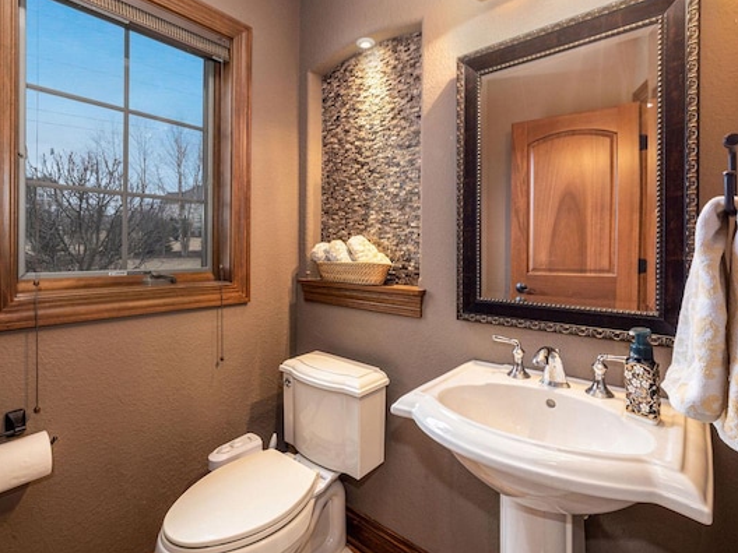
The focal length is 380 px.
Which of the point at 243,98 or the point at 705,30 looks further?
the point at 243,98

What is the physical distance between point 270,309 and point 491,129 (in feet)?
3.94

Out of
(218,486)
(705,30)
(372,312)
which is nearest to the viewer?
(705,30)

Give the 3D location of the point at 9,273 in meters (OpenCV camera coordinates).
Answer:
(-1.06, -0.01, 1.09)

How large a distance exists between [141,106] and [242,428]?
1398 mm

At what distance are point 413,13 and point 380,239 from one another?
877 mm

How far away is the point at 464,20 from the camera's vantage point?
132 cm

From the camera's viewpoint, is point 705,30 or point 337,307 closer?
point 705,30

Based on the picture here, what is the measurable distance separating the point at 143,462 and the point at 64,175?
1.06 meters

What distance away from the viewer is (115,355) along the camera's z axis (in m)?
1.30

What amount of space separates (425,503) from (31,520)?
4.23ft

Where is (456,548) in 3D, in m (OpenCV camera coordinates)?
(0.31, 0.96, 1.39)

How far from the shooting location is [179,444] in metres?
1.50

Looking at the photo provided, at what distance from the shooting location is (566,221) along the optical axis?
1159 millimetres

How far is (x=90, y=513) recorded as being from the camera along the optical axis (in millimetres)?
1262

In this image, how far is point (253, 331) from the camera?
1.72 meters

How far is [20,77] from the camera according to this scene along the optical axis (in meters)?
1.15

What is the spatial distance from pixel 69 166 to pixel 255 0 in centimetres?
108

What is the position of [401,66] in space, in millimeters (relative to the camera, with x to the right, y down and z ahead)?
(133, -874, 1583)

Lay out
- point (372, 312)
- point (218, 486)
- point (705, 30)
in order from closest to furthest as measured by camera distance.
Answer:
point (705, 30) → point (218, 486) → point (372, 312)

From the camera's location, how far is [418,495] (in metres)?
1.48

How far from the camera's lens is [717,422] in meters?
0.62

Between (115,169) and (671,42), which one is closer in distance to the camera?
(671,42)
